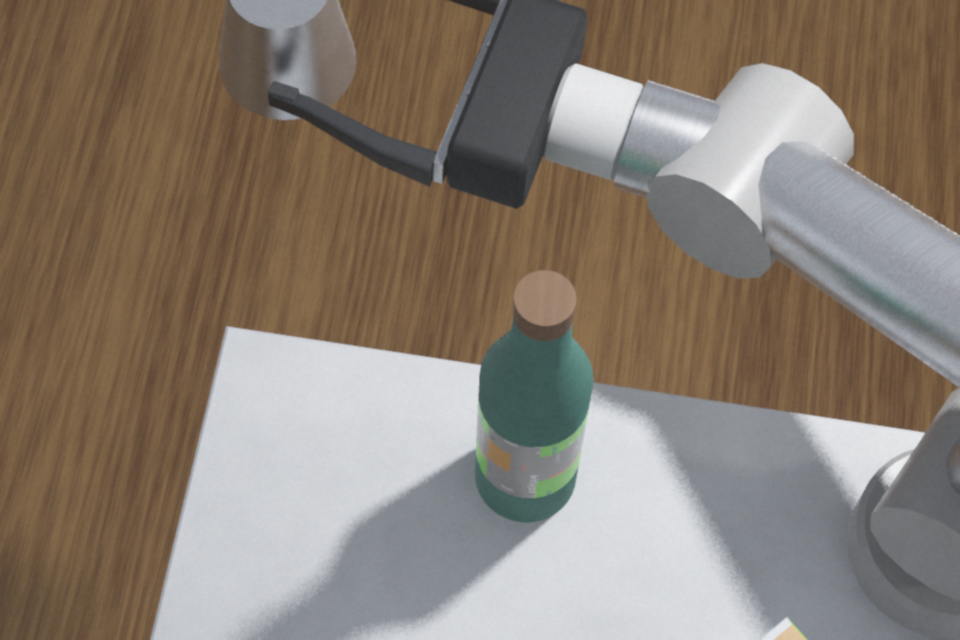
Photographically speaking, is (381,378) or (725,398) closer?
(381,378)

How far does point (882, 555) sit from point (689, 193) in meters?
0.232

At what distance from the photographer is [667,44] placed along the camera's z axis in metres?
2.325

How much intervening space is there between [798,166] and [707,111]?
6.6 centimetres

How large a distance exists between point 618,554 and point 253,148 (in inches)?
48.89

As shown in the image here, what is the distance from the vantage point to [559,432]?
99.8 centimetres

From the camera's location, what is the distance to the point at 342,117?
106.9 centimetres

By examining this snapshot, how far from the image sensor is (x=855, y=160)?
88.88 inches

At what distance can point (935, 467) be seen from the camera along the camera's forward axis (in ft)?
3.280

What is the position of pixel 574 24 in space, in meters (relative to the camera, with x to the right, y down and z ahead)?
(0.053, -0.167, 1.079)

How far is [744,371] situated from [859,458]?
3.288 ft

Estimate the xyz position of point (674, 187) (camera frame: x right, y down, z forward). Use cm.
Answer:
(10.6, -7.2, 104.4)

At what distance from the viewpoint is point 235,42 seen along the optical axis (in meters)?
1.082

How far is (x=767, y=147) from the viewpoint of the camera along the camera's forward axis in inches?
40.62

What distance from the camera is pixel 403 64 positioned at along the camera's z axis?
230.5 centimetres

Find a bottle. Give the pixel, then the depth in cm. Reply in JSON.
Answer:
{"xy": [533, 404], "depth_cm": 97.5}

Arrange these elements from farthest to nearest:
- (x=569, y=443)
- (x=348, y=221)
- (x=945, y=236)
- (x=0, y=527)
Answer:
(x=348, y=221)
(x=0, y=527)
(x=569, y=443)
(x=945, y=236)

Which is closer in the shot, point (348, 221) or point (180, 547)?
point (180, 547)
